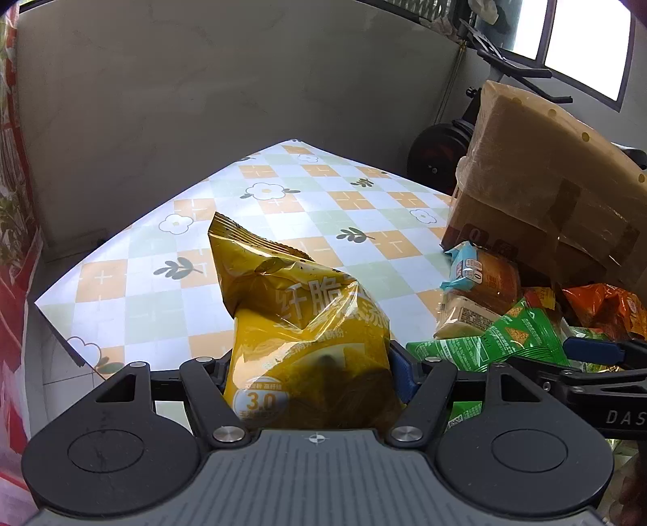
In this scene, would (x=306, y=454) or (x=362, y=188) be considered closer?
(x=306, y=454)

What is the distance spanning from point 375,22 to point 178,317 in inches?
46.37

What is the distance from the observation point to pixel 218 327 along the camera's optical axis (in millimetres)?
207

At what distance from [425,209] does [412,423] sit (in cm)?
39.5

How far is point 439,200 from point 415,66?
0.970 meters

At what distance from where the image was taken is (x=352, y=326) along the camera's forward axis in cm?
11.4

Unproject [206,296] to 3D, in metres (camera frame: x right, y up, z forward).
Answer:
(-0.090, -0.021, 0.226)

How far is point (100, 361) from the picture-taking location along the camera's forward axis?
0.159 metres

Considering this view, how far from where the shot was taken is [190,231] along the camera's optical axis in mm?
285

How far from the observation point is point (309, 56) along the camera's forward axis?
0.842 metres

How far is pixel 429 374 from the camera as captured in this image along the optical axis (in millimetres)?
88

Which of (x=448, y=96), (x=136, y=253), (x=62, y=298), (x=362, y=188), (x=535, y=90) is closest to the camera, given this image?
(x=62, y=298)

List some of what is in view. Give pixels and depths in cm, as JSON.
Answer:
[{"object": "checked tablecloth", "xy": [323, 211], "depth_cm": 35.8}, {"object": "crinkly yellow snack bag", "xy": [299, 323], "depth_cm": 11.6}]

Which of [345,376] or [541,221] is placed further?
[541,221]

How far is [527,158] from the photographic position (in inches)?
9.11

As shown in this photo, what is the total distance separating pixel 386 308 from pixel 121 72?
94.0cm

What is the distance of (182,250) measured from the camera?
26.1cm

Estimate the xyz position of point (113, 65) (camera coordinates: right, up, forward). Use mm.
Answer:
(-599, 585, 566)
